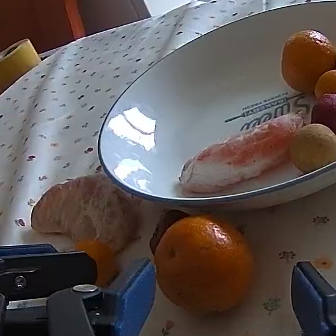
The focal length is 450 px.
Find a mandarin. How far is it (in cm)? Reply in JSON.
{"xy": [205, 265], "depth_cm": 17.1}
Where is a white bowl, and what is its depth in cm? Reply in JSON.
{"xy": [149, 101], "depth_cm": 31.3}
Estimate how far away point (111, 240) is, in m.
0.237
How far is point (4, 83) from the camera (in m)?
0.597
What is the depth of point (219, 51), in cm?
33.8
